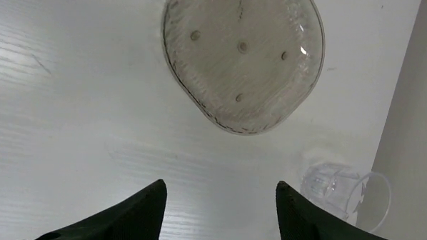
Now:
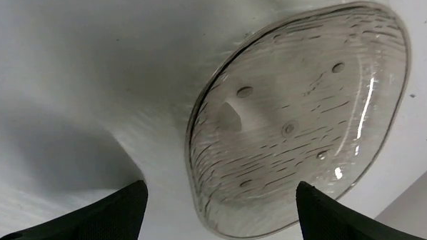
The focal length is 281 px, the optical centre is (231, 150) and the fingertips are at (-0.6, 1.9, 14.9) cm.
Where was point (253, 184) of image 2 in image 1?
[246, 97]
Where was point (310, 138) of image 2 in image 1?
[266, 47]
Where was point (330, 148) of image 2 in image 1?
[287, 48]
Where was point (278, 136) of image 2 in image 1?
[240, 55]
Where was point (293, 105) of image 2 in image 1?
[235, 29]
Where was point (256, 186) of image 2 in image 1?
[250, 98]
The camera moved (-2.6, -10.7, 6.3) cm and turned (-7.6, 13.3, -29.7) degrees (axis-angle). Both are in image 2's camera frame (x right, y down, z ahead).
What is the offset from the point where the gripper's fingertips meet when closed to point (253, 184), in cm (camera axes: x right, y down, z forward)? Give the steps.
Match in image 1: (246, 97)
Lens distortion: small
Corrected for the turn = (246, 97) rotated by (7.6, -13.3, 29.7) degrees = (218, 57)
Disparity in y = 57 - 184 = -127 px
Pixels from centre = 57 - 150 = -93 px
Depth = (focal length * move down - pixels from centre * move ahead) / disparity = (281 * (-10.7) - (-93) * 6.3) / (-127) = (-3006.7 - (-585.9)) / (-127) = -2420.8 / (-127) = 19.1 cm
Right of the camera = (x - centre x) * depth / focal length = (253 - 231) * 19.1 / 281 = 1.5 cm
Down from the camera = (y - centre y) * depth / focal length = (184 - 150) * 19.1 / 281 = 2.3 cm
From the fingertips = (right, down, depth) - fingertips = (1.5, 2.3, 19.1) - (-0.6, 1.9, 14.9) = (2.1, 0.4, 4.2) cm
Would closing now pinch that exact spot? no
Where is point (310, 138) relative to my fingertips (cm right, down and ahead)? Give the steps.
Match in image 1: (266, 47)
Lens distortion: small
Corrected for the turn = (266, 47) rotated by (7.6, -13.3, 29.7) degrees = (261, 23)
Disparity in y = 23 - 138 = -115 px
Pixels from centre = 23 - 150 = -127 px
Depth = (focal length * move down - pixels from centre * move ahead) / disparity = (281 * (-10.7) - (-127) * 6.3) / (-115) = (-3006.7 - (-800.1)) / (-115) = -2206.6 / (-115) = 19.2 cm
Right of the camera = (x - centre x) * depth / focal length = (310 - 231) * 19.2 / 281 = 5.4 cm
Down from the camera = (y - centre y) * depth / focal length = (138 - 150) * 19.2 / 281 = -0.8 cm
From the fingertips = (right, down, depth) - fingertips = (5.4, -0.8, 19.2) - (-0.6, 1.9, 14.9) = (6.0, -2.7, 4.3) cm
Would closing now pinch that exact spot? no
